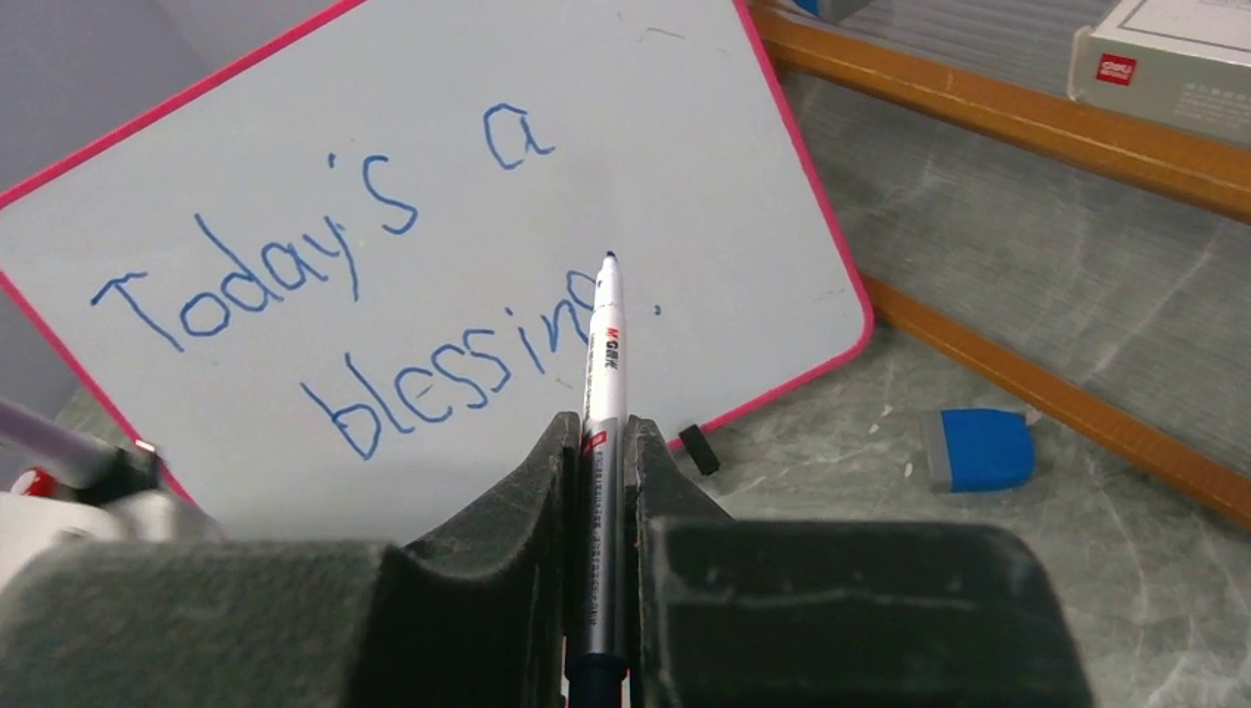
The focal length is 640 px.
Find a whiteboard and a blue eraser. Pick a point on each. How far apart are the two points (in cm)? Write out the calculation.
Whiteboard: at (301, 264), depth ≈ 35.0 cm
Blue eraser: at (978, 443), depth ≈ 34.6 cm
Gap in the image plane ≈ 38.3 cm
Depth gap = 35.0 - 34.6 = 0.4 cm
Straight-line distance = sqrt(gap in the image plane^2 + depth gap^2) = sqrt(38.3^2 + 0.4^2) = 38.3 cm
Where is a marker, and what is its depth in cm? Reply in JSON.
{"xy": [596, 664], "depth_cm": 9.9}
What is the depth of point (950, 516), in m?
0.35
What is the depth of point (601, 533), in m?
0.12
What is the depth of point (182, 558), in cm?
3.8
